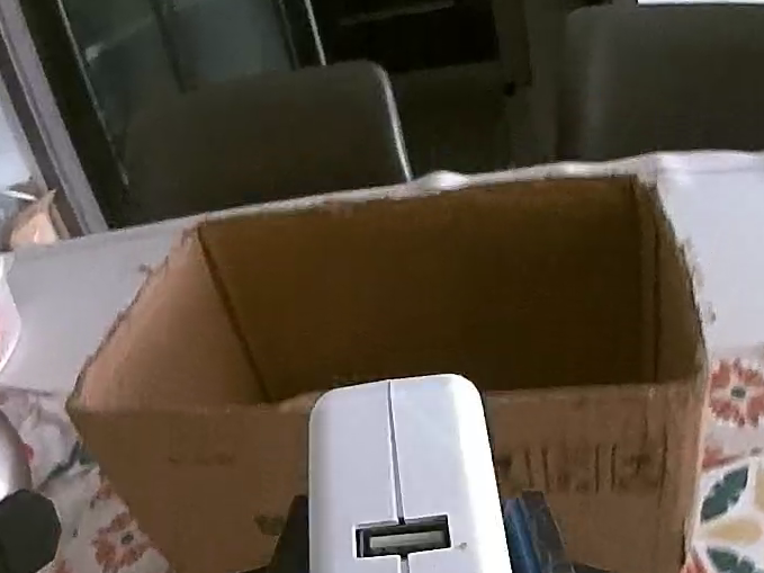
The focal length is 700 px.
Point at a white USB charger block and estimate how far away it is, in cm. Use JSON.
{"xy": [412, 530], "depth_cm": 9.5}
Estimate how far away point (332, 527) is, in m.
0.10
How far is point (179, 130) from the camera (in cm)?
78.3
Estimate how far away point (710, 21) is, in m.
0.73
